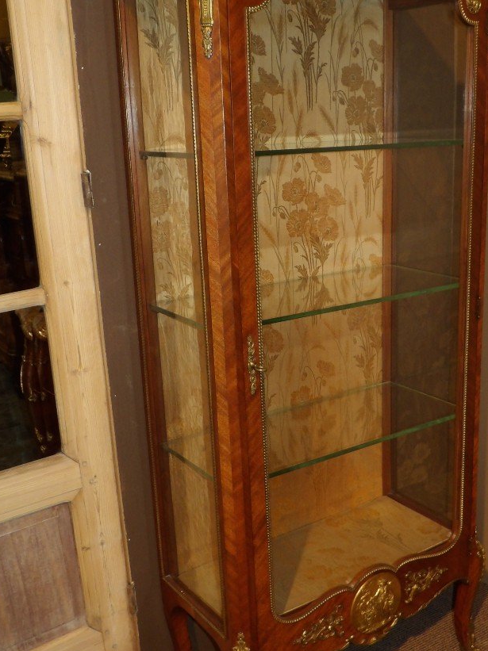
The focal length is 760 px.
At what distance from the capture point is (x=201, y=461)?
1.71 meters

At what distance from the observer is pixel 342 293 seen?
6.00 ft

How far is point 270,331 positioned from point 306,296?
6.3 inches

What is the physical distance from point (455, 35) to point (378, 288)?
0.61 metres

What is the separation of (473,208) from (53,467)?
1.18 m

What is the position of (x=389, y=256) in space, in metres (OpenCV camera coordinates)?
(0.37, -0.17, 1.89)

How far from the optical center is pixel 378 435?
6.25 ft

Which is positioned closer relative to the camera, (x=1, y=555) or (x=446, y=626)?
(x=1, y=555)

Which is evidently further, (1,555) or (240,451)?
(1,555)

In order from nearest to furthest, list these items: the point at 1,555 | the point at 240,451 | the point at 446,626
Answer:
the point at 240,451 < the point at 1,555 < the point at 446,626

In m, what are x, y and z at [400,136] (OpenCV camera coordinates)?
(0.37, -0.45, 1.79)

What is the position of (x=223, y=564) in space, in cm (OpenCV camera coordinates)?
(-4, 51, 163)

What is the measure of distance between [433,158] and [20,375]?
1.11m

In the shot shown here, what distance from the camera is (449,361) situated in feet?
6.27

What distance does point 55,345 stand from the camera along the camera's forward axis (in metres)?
1.78

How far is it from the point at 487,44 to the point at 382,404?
2.94ft

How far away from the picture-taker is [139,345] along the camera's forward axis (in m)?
1.85

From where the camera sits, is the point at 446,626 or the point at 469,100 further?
the point at 446,626

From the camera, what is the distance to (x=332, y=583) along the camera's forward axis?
1760mm

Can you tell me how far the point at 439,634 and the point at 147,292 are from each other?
1341 millimetres

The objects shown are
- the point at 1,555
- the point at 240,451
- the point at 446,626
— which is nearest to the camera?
the point at 240,451

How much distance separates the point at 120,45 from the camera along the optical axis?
1.66 metres

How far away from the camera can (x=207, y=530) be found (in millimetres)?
1727
